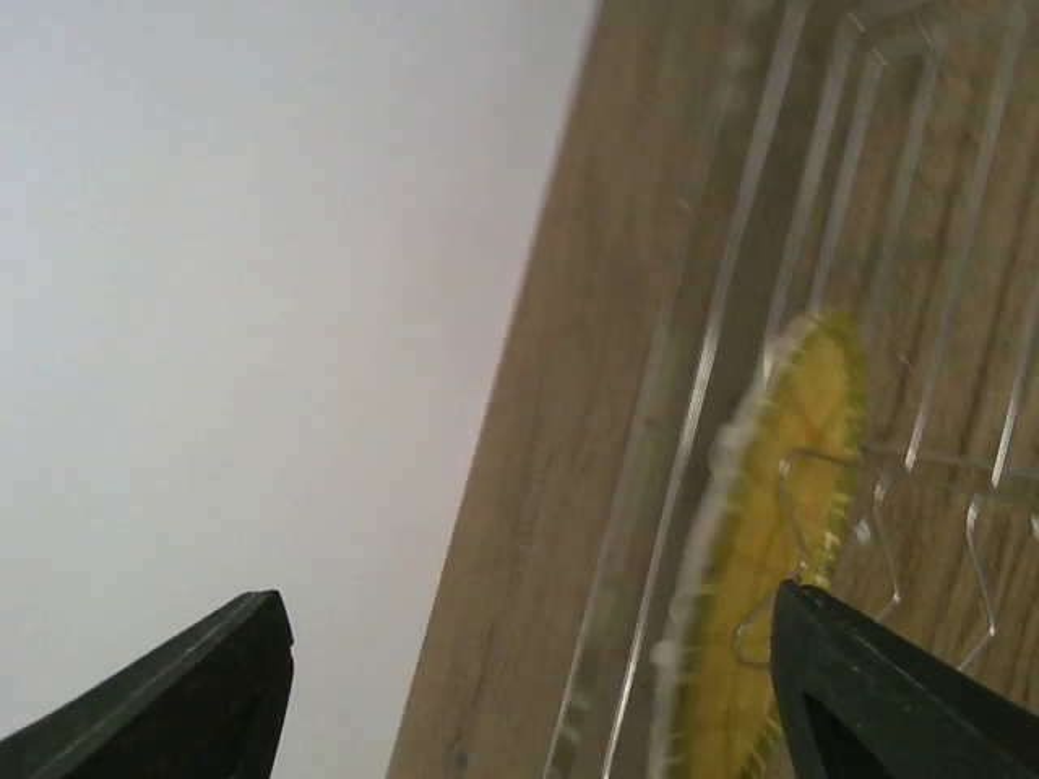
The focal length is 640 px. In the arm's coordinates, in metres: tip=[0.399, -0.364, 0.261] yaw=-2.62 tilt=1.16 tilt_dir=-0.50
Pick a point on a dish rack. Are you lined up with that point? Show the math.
Dish rack: pixel (864, 179)
Where the gripper would land if it went straight down: (1036, 672)
Gap right in the picture ≈ 0.002 m
Gap up in the picture ≈ 0.236 m
Picture right, in the arm's axes = (cos(yaw), sin(yaw)) = (cos(-2.62), sin(-2.62)) = (-0.867, -0.498)
Picture up, in the arm's axes = (-sin(yaw), cos(yaw)) = (0.498, -0.867)
Move = gap right · picture right + gap up · picture up = 0.002 · (-0.867, -0.498) + 0.236 · (0.498, -0.867) = (0.116, -0.206) m
Goal = tip + move = (0.399, -0.364) + (0.116, -0.206) = (0.515, -0.570) m
Distance to move = √(0.116² + (-0.206)²) = 0.236 m
Lined up (within 0.02 m)? 0.236 ≥ 0.02, so no
